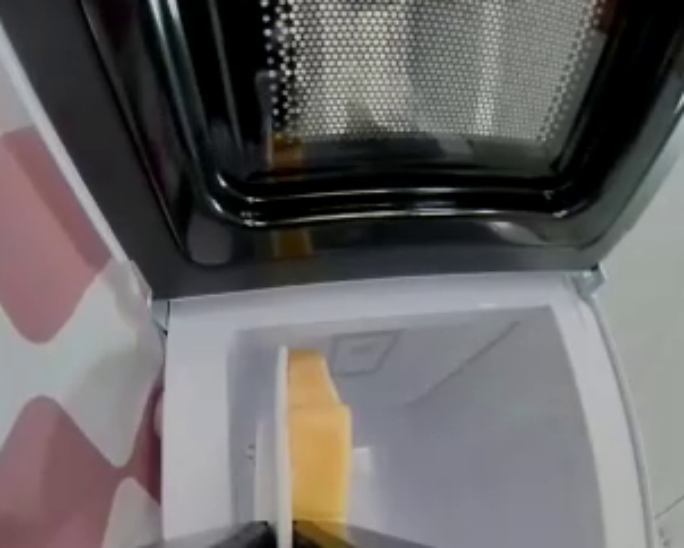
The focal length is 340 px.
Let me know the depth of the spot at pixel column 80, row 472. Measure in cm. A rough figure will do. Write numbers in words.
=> Eight centimetres
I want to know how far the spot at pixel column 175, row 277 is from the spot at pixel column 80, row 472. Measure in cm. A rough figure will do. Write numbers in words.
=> Nine centimetres
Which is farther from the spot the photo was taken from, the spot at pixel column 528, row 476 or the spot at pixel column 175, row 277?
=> The spot at pixel column 528, row 476
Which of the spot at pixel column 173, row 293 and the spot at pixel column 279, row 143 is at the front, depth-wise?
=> The spot at pixel column 279, row 143
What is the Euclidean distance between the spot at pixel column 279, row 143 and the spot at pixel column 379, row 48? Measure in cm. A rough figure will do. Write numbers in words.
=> Four centimetres
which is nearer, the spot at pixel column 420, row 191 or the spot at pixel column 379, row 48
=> The spot at pixel column 379, row 48
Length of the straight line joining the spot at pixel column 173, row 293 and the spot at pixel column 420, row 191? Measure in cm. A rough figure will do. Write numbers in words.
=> Eleven centimetres
